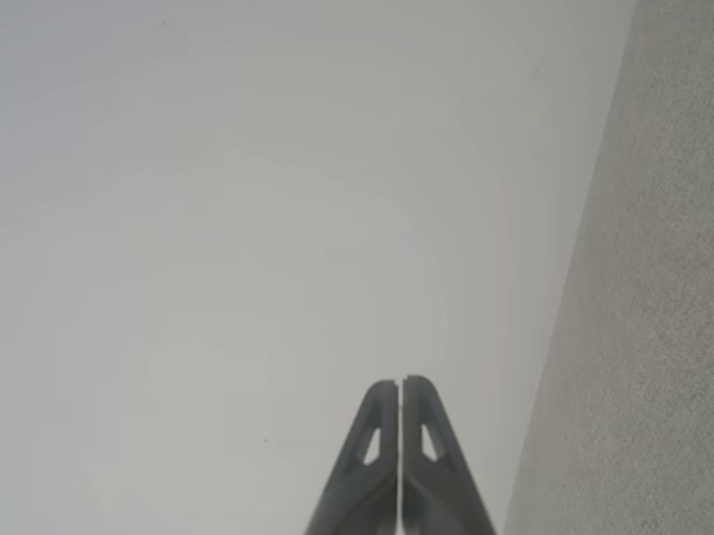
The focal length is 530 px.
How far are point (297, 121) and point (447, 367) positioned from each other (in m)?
0.367

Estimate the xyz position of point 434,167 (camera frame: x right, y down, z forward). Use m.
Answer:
(0.087, -0.111, 0.587)

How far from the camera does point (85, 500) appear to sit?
814 mm

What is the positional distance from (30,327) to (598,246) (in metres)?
0.676

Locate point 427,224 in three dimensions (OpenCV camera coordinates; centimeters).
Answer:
(8.3, -5.0, 61.6)

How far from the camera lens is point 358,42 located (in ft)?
1.768

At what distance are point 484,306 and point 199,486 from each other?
0.514 m

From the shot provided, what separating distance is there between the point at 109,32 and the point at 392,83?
0.283 m

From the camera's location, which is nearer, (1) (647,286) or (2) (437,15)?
(1) (647,286)

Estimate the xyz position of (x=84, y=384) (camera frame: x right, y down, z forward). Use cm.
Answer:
(-36.7, 15.9, 71.8)

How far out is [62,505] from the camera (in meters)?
0.825

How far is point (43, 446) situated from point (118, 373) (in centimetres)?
19.2

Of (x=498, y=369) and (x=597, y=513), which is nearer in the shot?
(x=597, y=513)

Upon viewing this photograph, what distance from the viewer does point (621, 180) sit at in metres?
0.316

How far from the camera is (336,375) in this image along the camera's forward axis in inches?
27.93

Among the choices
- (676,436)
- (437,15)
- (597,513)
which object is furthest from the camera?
(437,15)

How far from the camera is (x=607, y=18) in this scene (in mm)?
506

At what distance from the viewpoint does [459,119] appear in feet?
1.848

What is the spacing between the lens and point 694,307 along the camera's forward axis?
0.718 feet

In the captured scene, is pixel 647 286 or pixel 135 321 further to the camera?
pixel 135 321

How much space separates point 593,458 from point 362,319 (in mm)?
383

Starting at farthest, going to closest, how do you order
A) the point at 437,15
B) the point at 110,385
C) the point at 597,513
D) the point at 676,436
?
the point at 110,385 → the point at 437,15 → the point at 597,513 → the point at 676,436

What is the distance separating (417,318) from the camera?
2.192 ft
